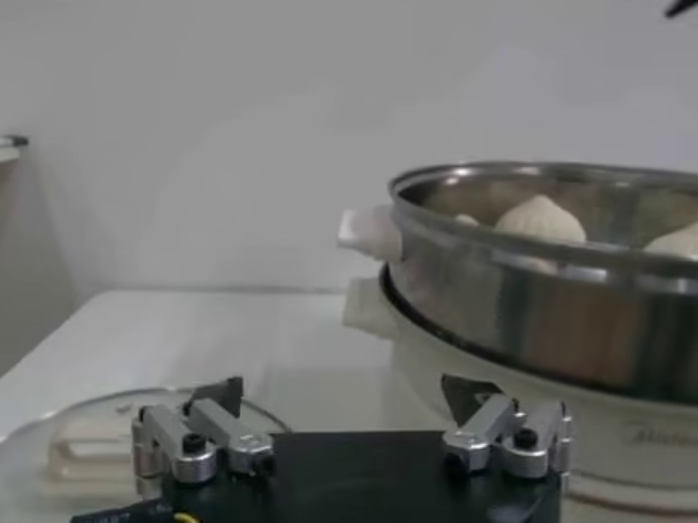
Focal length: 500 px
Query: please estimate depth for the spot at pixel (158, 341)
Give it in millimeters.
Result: ~598 millimeters
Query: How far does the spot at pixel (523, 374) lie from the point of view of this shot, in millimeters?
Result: ~267 millimeters
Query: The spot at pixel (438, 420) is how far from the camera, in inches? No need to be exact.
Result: ~13 inches
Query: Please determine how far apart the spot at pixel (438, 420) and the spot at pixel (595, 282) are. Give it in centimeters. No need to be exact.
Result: ~14 centimeters
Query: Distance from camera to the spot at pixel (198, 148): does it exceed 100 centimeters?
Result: nope
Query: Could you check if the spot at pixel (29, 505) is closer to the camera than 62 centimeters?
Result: yep
